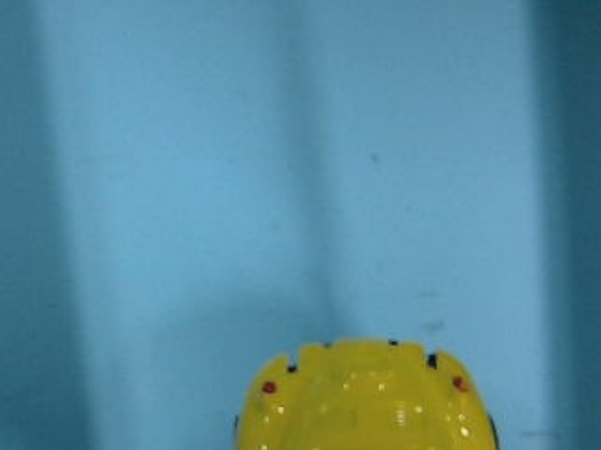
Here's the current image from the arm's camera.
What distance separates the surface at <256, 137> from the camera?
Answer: 0.178 m
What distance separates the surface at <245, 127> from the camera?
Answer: 0.178 m
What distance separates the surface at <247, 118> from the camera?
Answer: 0.178 m
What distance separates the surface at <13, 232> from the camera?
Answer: 0.177 m
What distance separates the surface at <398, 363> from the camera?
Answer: 0.154 m
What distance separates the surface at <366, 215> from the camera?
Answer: 0.181 m
